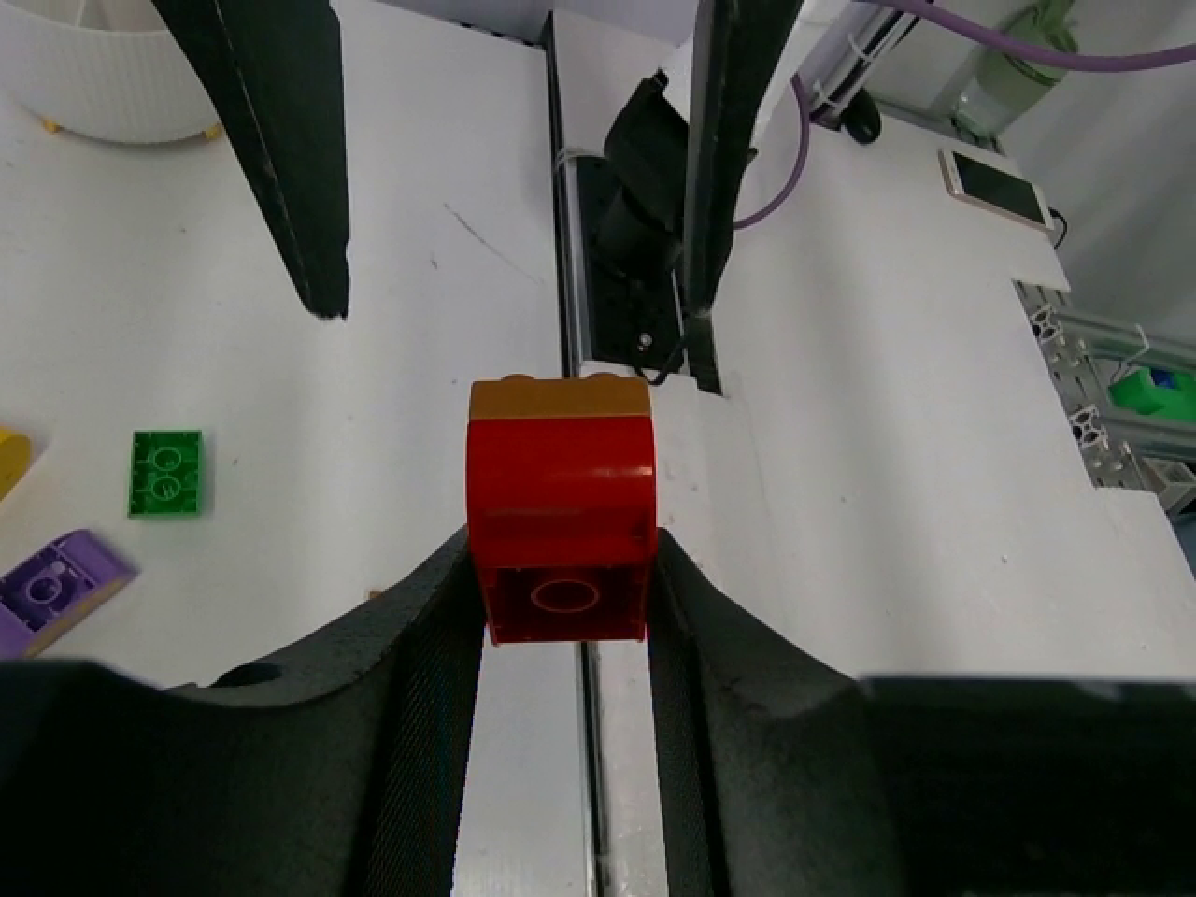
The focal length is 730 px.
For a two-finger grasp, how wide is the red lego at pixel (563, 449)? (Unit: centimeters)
3.1 cm.
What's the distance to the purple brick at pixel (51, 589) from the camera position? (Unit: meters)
0.333 m.
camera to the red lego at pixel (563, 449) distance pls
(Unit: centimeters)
12.1 cm.
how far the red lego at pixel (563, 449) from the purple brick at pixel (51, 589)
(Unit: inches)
13.0 in.
